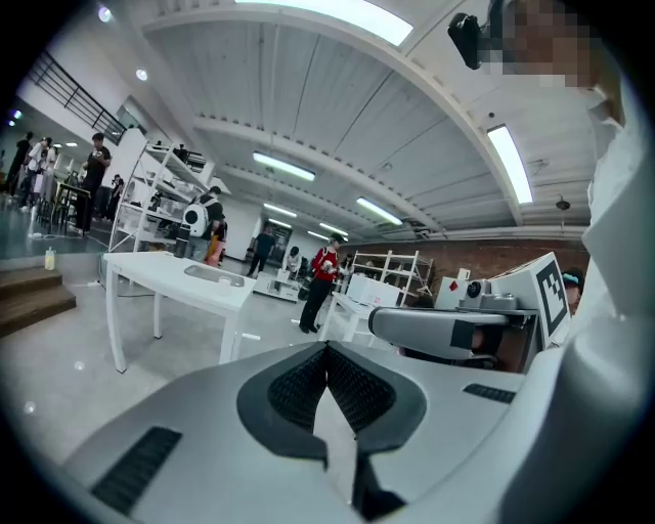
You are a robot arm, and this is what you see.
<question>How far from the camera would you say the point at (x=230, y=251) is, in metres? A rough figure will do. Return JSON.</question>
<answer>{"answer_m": 5.82}</answer>
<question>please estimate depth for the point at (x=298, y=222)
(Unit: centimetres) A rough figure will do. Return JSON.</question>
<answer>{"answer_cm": 574}</answer>
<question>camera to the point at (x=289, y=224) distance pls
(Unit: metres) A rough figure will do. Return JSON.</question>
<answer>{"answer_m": 5.72}</answer>
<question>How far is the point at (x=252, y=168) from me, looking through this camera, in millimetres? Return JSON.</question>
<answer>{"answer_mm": 3606}</answer>
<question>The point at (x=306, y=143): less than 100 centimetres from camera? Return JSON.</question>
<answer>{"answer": false}</answer>
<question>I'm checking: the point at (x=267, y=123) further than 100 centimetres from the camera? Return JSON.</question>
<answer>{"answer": true}</answer>
